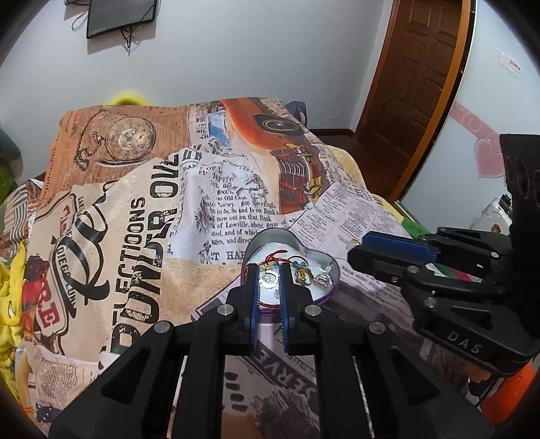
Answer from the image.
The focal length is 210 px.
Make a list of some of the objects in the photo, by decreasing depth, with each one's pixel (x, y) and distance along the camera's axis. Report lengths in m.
heart-shaped metal tin: [282, 236]; 0.232 m
gold pendant: [304, 277]; 0.200 m

